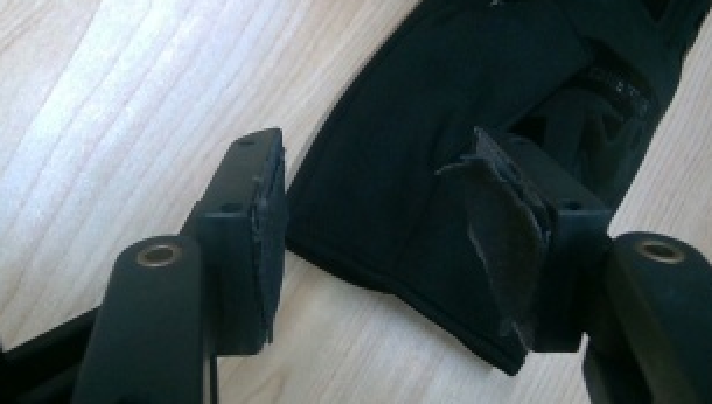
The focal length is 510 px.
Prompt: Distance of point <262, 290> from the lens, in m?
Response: 0.084 meters

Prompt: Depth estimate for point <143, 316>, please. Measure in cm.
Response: 6.2 centimeters

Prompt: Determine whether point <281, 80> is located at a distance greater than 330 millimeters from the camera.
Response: no

